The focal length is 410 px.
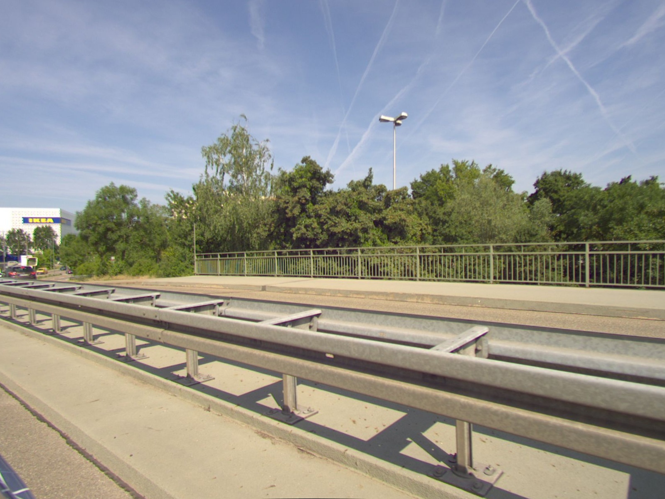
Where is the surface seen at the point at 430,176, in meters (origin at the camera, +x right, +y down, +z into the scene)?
(13.01, -9.38, 55.62)

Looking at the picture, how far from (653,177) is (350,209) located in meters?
46.5

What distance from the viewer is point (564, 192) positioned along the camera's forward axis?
52.0 m

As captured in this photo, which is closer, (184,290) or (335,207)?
(184,290)

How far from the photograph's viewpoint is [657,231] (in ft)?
95.6

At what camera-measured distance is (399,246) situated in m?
18.0

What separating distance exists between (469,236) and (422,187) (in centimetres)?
2993

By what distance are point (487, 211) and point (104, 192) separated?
108ft

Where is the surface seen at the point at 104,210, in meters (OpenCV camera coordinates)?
(-17.41, -2.89, 30.86)

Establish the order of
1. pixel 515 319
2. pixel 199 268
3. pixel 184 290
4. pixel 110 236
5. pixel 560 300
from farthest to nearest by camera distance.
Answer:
pixel 110 236
pixel 199 268
pixel 184 290
pixel 560 300
pixel 515 319

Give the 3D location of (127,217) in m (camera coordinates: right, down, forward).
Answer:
(-16.56, -2.50, 32.80)

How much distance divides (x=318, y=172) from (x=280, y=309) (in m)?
10.1

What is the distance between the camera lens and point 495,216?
35.9m

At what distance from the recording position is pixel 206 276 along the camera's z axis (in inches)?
890

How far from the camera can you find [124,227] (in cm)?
3176

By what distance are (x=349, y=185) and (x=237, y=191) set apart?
6907 mm

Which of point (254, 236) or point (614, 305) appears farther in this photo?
point (254, 236)

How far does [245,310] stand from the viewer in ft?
33.1

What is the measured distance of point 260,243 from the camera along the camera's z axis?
2245cm

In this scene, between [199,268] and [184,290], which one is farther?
[199,268]

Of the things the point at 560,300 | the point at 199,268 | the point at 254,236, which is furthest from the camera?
the point at 199,268

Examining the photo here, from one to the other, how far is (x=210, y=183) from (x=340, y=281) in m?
10.2

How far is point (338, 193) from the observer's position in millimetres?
20505
